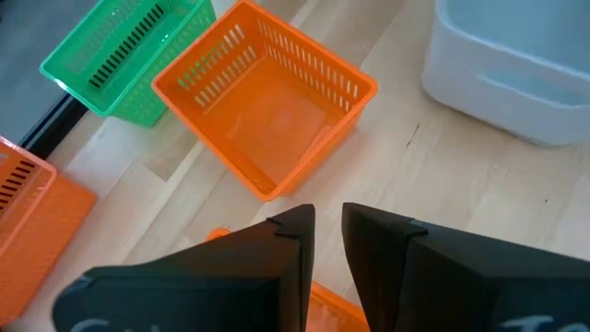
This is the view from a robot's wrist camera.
Query: Judging by the camera view, is the green basket at pixel (x=134, y=33) farther away than 0.2 metres from the gripper's fingertips, straight-line? Format: JSON
Result: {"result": true}
Query: If the orange basket at pixel (x=269, y=97) stays put, does the gripper need to shift left to align with it? Format: JSON
Result: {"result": true}
Query: In this photo, which way must the green basket at pixel (x=134, y=33) travel vertically to reach the orange basket at pixel (x=269, y=97): up or down? Format: JSON
Result: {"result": "down"}
